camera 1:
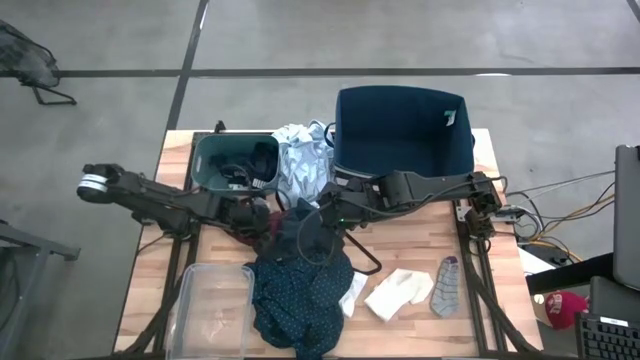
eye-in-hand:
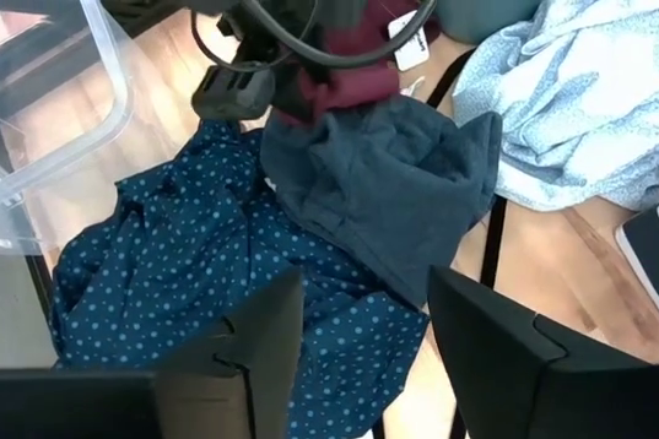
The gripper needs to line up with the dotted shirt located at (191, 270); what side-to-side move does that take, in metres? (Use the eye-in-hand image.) left: 0.132 m
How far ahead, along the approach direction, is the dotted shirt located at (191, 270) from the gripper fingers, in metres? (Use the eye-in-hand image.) around 0.202 m
